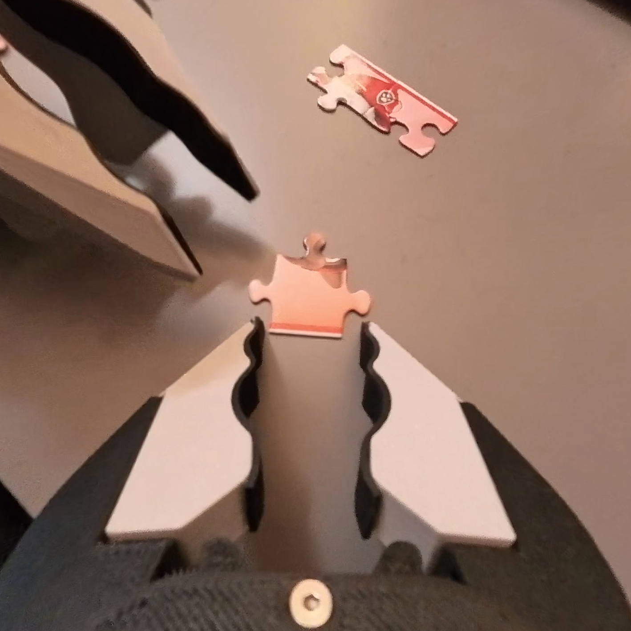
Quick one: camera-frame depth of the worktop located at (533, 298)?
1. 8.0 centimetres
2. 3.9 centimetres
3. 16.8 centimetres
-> 3.
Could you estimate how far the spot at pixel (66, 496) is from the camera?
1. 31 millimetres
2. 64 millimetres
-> 2.
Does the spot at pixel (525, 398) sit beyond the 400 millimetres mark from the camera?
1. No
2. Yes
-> 1.
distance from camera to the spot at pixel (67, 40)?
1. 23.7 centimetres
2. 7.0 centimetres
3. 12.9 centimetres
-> 3.
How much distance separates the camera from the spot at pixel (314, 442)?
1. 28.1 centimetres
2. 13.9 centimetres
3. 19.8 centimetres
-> 2.
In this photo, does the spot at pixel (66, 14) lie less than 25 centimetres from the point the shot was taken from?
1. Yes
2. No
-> 1.
